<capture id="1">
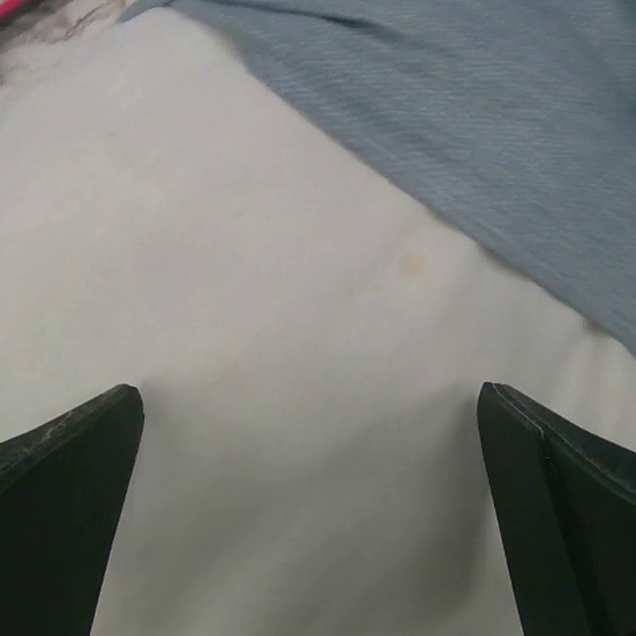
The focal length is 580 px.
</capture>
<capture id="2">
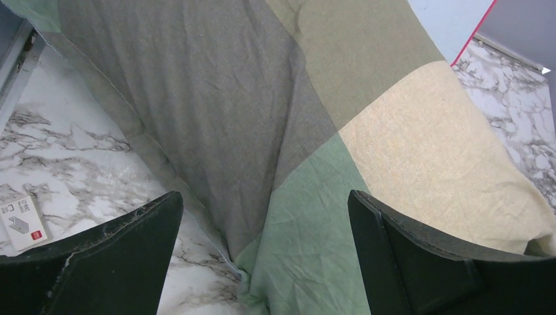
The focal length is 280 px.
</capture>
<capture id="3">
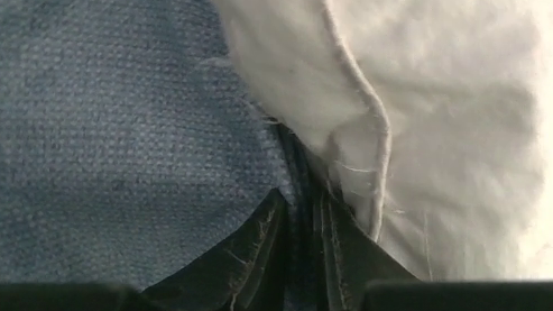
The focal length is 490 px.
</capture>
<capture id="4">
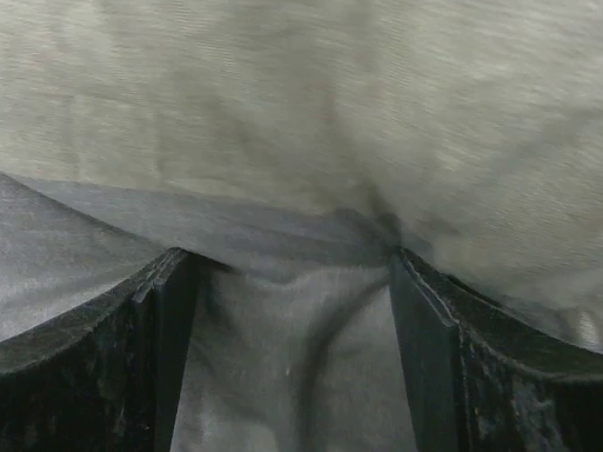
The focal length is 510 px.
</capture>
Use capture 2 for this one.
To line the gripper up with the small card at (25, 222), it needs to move 28.2cm left.
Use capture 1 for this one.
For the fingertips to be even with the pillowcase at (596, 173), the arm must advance 7.6cm.
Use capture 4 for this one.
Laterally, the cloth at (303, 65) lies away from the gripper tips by 0.4cm right.
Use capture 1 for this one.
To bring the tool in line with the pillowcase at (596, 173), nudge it right.
